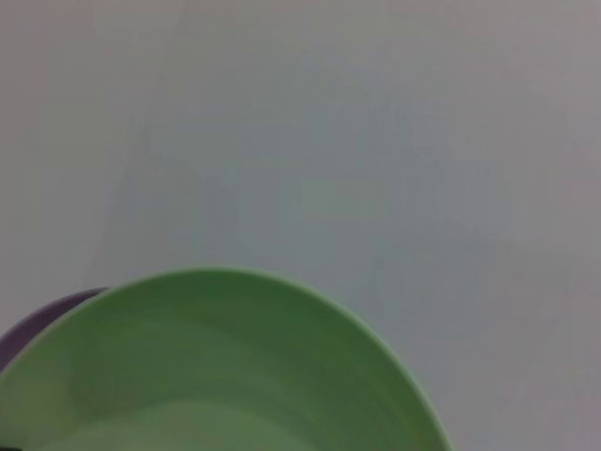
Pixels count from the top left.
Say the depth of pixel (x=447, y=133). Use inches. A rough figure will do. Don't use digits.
Twenty-two inches.
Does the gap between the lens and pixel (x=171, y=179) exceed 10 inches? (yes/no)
Yes.
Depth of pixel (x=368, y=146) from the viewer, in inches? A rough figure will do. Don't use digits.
Twenty-three inches.
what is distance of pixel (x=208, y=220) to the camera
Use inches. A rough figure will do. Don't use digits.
Twenty-three inches.
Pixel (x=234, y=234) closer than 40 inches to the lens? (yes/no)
Yes.
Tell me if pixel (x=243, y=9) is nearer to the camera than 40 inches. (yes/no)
Yes.
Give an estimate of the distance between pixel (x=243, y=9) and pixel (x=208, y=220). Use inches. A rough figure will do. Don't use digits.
Eight inches.
